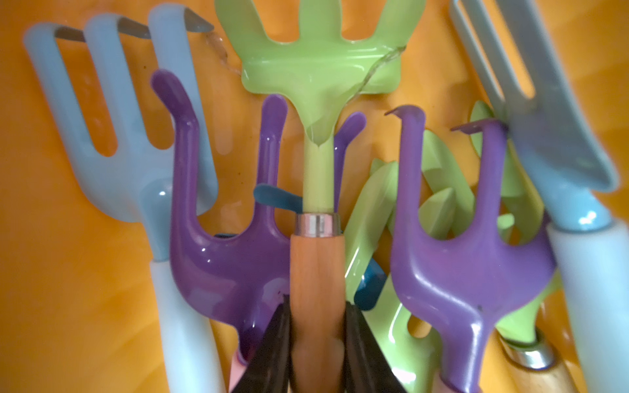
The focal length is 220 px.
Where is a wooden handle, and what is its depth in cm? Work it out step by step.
Position in the image: (317, 254)
Opposite edges: (291, 313), (344, 313)
Apparent size = 344 - 291 = 53 px
Physical size ≈ 1.9 cm
Distance from the camera = focal length × physical size / apparent size = 220 × 1.9 / 53 = 7.9 cm
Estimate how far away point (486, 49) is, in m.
0.079
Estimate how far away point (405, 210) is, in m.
0.085
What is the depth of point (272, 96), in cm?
9.4
